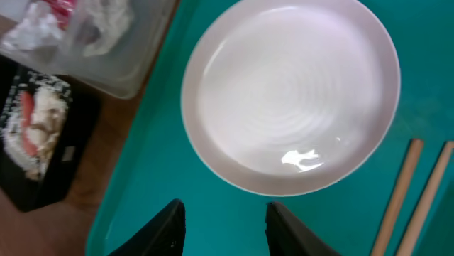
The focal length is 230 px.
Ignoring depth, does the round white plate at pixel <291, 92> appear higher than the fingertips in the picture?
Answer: Yes.
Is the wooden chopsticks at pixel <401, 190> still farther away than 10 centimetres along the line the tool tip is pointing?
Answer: No
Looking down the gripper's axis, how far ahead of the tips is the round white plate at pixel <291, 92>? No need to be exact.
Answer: Something like 13 centimetres.
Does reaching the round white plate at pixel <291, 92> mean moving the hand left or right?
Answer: The answer is right.
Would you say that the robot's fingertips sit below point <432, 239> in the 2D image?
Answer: No.
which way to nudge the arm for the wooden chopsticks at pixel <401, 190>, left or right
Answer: right
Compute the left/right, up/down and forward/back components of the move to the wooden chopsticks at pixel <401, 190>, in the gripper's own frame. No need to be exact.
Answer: The gripper should go 13 centimetres to the right, 4 centimetres down and 6 centimetres forward.
